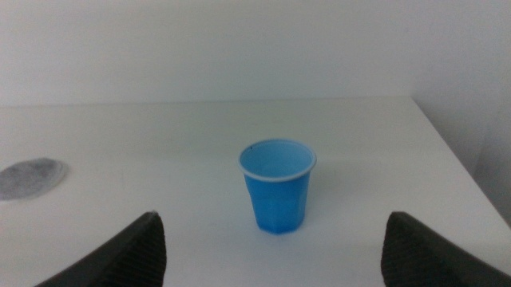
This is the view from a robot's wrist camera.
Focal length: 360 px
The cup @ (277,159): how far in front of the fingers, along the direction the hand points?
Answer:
About 9.0 in, forward only.
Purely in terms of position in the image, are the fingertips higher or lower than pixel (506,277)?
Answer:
The fingertips are higher in the image.
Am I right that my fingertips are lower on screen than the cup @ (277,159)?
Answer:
Yes.
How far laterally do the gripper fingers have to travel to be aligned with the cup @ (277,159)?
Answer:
Should be 0.6 in to the right.
